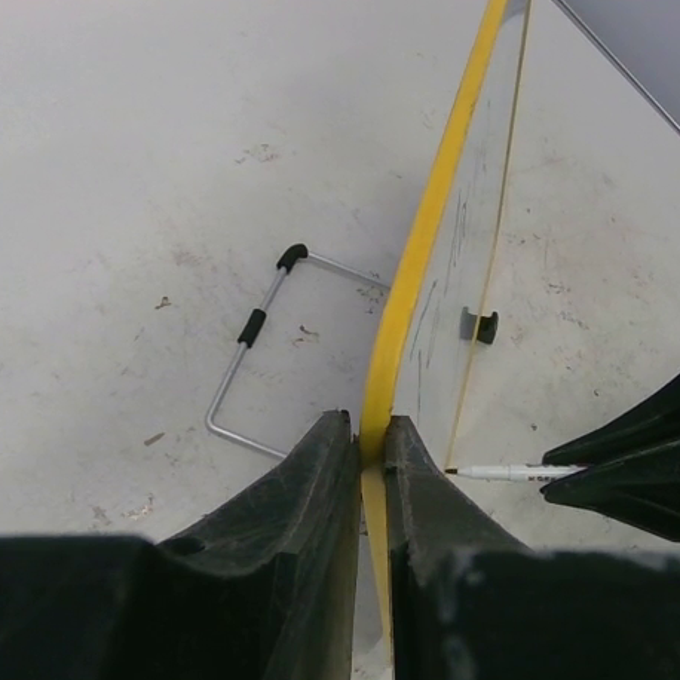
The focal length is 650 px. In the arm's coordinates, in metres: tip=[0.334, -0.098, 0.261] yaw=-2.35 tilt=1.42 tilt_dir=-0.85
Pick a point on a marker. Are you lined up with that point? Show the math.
Marker: pixel (545, 471)
Going straight down, the gripper lands at: (369, 427)
Gap right in the image ≈ 0.166 m
Gap up in the image ≈ 0.064 m (measured parallel to the ground, though from here the point appears below the landing spot)
Image right, in the arm's axes = (cos(yaw), sin(yaw)) = (cos(-2.35), sin(-2.35)) = (-0.703, -0.711)
Image up, in the arm's axes = (-sin(yaw), cos(yaw)) = (0.711, -0.703)
Move = gap right × image right + gap up × image up = 0.166 × (-0.703, -0.711) + 0.064 × (0.711, -0.703) = (-0.071, -0.163) m
Goal = tip + move = (0.334, -0.098) + (-0.071, -0.163) = (0.263, -0.261) m
Length of the move = √((-0.071)² + (-0.163)²) = 0.178 m
Lined up (within 0.02 m)? 0.178 ≥ 0.02, so no
